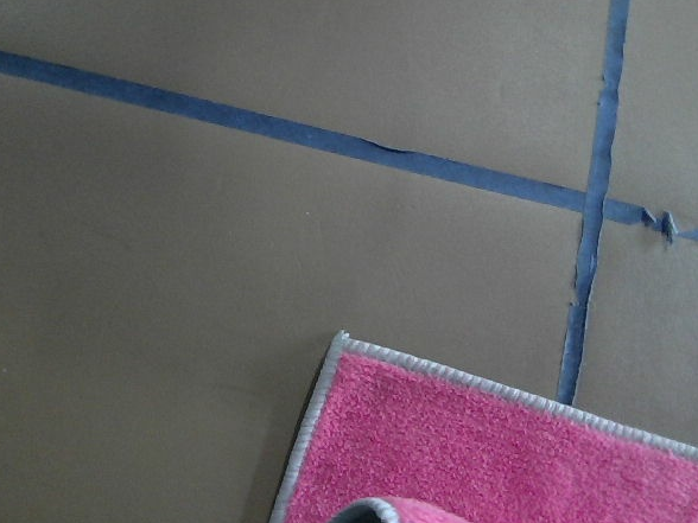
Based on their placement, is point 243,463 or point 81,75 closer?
point 243,463

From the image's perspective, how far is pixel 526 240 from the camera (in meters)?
0.252

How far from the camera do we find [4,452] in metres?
0.221

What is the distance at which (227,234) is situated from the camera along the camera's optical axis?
9.52 inches

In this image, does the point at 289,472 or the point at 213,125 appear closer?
the point at 289,472

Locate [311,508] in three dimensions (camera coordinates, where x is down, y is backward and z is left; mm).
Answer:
(100, -224, 15)

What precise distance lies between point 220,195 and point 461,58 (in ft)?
0.431

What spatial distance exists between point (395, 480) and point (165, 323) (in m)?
0.117

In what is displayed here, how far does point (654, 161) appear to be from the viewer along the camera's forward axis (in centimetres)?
26.4

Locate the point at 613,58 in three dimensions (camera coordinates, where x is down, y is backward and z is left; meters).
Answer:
(-0.100, -0.271, -0.130)

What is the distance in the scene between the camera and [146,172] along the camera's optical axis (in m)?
0.243

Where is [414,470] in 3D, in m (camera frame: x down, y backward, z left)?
(0.087, -0.229, -0.027)

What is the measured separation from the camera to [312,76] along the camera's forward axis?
0.257m

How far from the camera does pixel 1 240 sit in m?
0.234

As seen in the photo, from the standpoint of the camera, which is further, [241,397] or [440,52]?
[440,52]

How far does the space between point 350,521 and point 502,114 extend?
0.189 metres

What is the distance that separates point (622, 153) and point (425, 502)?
18.4cm

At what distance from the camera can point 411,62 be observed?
0.859ft

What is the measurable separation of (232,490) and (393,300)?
103 millimetres

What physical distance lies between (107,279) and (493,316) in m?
0.168

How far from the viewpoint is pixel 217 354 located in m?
0.234
